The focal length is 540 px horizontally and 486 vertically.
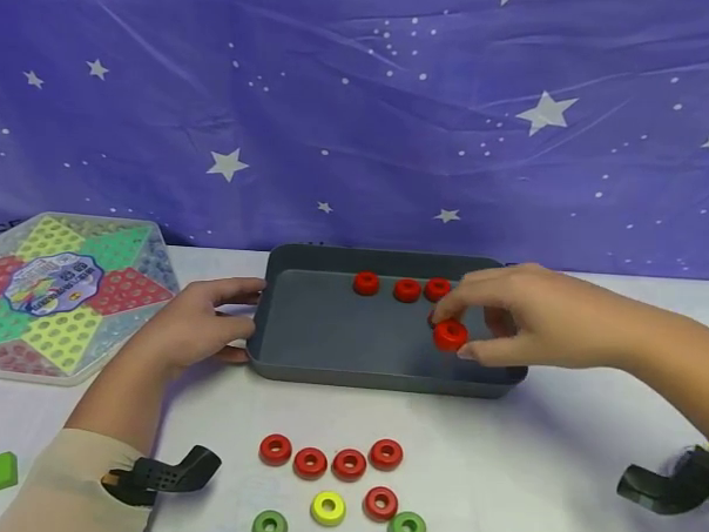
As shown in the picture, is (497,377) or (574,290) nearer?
(574,290)

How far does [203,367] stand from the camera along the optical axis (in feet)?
1.730

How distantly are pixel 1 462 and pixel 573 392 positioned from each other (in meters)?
0.533

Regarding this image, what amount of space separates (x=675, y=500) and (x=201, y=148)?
0.509 metres

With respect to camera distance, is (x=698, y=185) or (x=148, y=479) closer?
(x=148, y=479)

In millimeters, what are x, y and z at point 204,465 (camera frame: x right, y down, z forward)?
(-115, 169, 393)

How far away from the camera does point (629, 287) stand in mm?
665

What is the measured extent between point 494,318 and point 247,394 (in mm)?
246

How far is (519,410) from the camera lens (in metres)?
0.527

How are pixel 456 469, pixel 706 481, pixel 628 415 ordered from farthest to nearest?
pixel 628 415, pixel 456 469, pixel 706 481

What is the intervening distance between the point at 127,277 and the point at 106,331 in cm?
8.1

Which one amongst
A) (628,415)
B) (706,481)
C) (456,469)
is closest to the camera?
(706,481)

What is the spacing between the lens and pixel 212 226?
0.634 m

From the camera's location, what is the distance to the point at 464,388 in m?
0.534

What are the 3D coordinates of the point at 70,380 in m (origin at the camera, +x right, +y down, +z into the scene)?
(-0.274, 0.123, 0.494)

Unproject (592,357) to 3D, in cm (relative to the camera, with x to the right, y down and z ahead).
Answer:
(15.6, 6.7, 36.1)

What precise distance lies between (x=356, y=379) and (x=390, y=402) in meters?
0.041

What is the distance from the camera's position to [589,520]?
443 mm

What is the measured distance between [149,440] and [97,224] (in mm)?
363

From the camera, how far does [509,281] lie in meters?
0.388

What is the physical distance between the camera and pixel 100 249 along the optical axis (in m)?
0.642

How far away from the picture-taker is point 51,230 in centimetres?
64.6

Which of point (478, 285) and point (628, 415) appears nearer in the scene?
point (478, 285)
